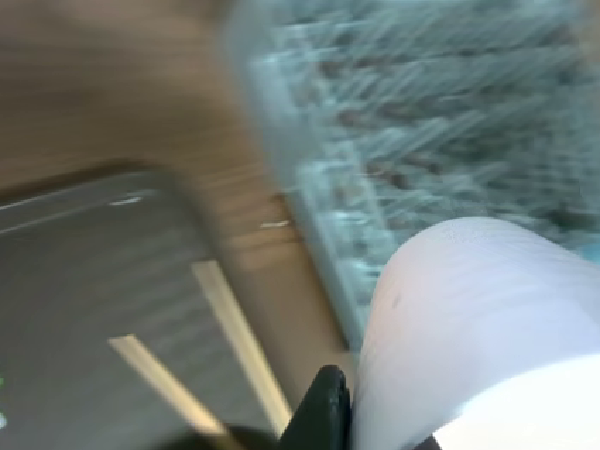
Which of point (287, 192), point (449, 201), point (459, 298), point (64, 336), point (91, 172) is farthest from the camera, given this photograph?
point (449, 201)

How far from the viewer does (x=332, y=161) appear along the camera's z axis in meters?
0.339

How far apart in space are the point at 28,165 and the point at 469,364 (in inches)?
13.74

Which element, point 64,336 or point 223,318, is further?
point 223,318

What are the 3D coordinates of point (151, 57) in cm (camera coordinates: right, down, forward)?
(-12.0, -13.8, 39.4)

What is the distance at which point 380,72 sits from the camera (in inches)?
18.83

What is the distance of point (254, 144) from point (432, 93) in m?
0.226

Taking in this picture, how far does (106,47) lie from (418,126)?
300mm

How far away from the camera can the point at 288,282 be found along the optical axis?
0.388 m

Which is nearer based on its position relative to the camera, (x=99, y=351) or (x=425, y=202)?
(x=99, y=351)

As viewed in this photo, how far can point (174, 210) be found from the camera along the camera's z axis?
0.361 m

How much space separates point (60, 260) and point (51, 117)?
0.104 metres

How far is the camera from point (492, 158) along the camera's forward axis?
0.523 meters

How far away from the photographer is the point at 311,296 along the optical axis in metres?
0.392

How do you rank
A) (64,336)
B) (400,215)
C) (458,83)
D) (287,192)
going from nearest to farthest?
(64,336)
(287,192)
(400,215)
(458,83)

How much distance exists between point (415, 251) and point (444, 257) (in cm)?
1.3

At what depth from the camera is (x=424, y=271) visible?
0.295ft

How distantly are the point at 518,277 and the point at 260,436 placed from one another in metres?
0.312

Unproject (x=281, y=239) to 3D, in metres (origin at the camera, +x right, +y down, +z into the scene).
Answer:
(-0.014, 0.012, 0.397)

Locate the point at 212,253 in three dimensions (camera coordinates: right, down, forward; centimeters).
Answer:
(-6.6, 2.2, 36.4)

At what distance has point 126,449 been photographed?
1.000ft

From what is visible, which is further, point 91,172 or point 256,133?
point 256,133

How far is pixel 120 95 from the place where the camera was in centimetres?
37.3
